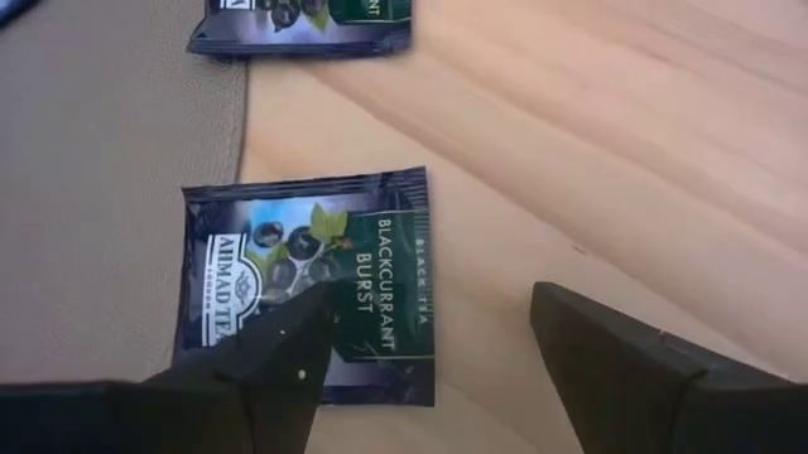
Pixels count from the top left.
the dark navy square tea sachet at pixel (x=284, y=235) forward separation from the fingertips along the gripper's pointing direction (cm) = 1.6
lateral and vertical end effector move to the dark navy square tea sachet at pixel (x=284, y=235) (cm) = left by 4.5; up by 1.2
